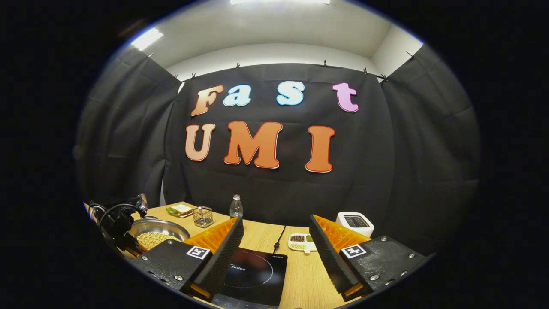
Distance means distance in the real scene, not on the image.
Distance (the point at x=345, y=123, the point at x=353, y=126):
1.9 inches
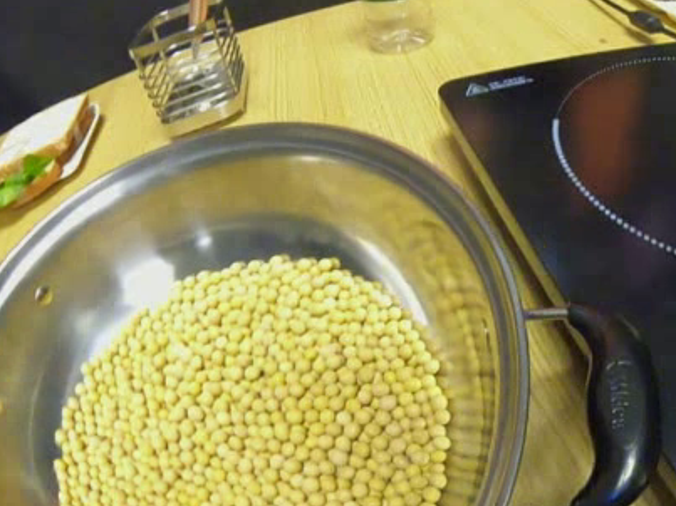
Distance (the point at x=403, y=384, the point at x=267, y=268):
3.9 inches
